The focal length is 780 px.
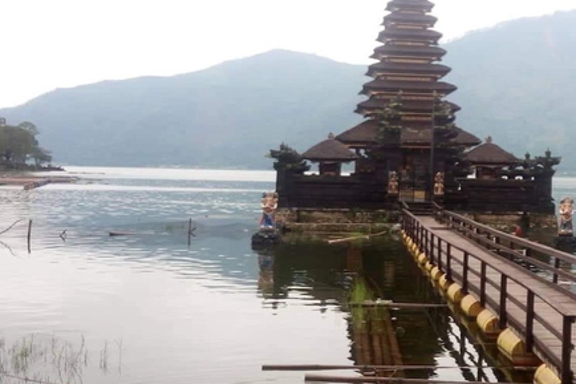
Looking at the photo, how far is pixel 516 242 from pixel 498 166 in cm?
2702

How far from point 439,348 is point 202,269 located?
623 inches

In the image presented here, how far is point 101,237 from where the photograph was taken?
41.9 meters

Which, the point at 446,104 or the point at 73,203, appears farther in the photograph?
the point at 73,203

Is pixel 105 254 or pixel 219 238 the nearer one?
pixel 105 254

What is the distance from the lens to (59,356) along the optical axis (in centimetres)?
1472

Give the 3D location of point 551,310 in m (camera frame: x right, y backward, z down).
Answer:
(4.76, -13.85, 2.14)

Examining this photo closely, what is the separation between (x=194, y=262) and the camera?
31441 millimetres

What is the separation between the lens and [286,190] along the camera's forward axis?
4113 centimetres

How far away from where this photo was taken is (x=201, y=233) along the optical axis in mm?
45332

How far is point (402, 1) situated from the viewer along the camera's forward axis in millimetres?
50983

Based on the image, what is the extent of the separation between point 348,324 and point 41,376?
268 inches

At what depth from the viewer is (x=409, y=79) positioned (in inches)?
1906

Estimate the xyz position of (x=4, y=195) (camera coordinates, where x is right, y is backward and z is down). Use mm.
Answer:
(-28807, -83091, 332)

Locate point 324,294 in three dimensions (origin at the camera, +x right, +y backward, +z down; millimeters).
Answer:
(1061, -22522, 2921)

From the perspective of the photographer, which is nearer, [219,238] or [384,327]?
[384,327]

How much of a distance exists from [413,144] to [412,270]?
1767cm

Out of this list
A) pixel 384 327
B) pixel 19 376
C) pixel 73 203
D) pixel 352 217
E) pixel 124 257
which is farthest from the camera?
pixel 73 203

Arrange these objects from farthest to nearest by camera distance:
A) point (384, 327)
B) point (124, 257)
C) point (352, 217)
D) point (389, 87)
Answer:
point (389, 87)
point (352, 217)
point (124, 257)
point (384, 327)

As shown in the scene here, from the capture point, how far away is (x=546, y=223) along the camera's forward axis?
4133cm

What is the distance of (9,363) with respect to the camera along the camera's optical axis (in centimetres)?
1423

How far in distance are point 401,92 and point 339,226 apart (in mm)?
11521

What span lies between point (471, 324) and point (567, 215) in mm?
20646
